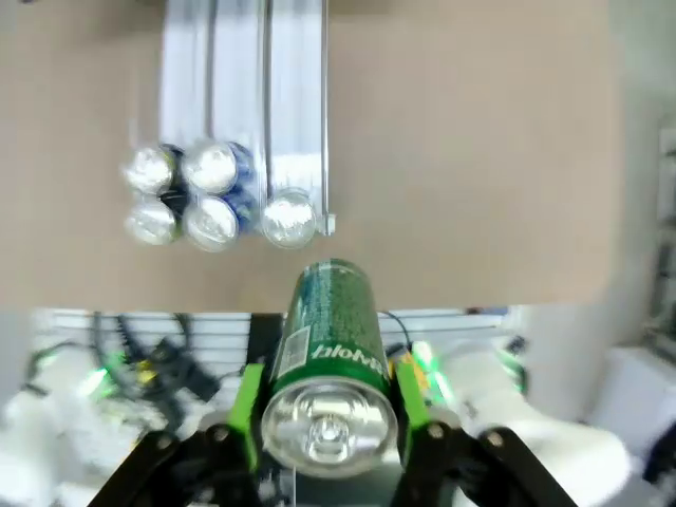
Camera distance of pixel (561, 243) in m? Roughly is fine. Number only.
0.53
Camera distance of pixel (603, 385) in m? Roughly is fine. Number only.
1.63
Camera distance of pixel (217, 273) in m? Roughly is fine. Number only.
0.51
Camera distance of pixel (85, 349) in m? Roughly is fine. Number only.
0.66
Camera distance of pixel (411, 298) in m? Roughly is fine. Number only.
0.53
